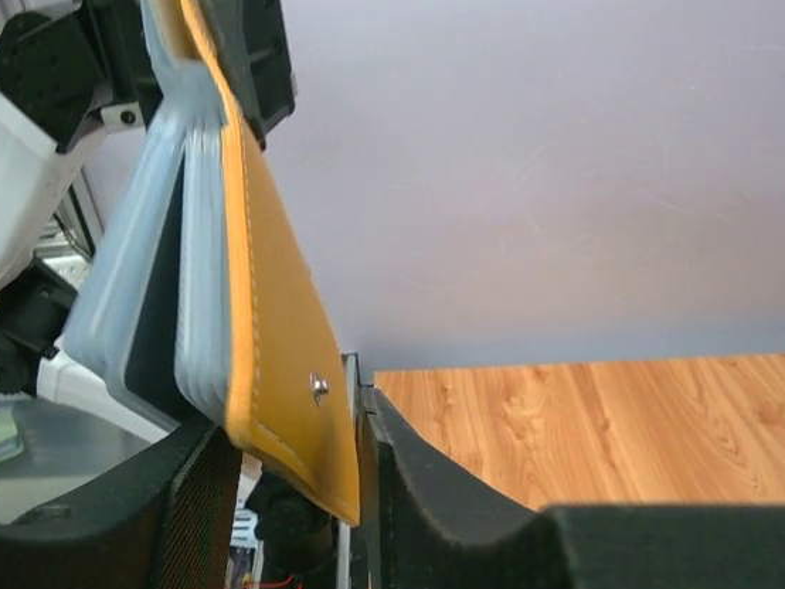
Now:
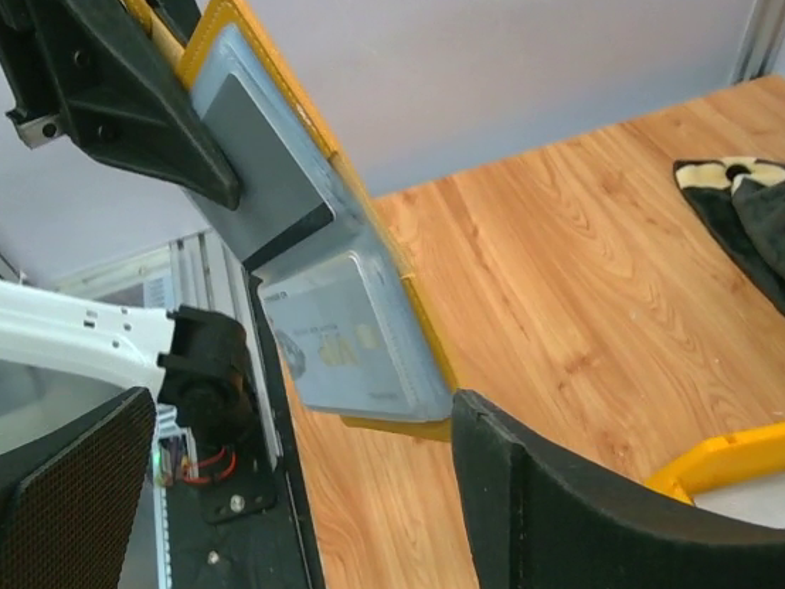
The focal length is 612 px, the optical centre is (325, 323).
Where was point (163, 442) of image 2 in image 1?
[232, 548]
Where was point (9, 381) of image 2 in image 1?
[100, 445]
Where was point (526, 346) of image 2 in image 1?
hidden
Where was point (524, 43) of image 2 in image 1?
[691, 253]
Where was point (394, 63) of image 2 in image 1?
[554, 242]
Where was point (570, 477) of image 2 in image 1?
on the gripper
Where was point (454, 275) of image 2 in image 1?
[575, 464]
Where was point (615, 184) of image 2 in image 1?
[774, 415]
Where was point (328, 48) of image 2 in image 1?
[493, 215]
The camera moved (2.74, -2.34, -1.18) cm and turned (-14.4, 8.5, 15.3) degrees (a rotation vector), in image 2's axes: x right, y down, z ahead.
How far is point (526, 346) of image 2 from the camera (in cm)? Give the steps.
Same point in image 1: hidden, so can't triangulate
Estimated depth: about 60.5 cm
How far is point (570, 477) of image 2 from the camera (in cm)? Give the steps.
Same point in image 1: it moves with the camera, so can't triangulate
Estimated depth: about 9.0 cm
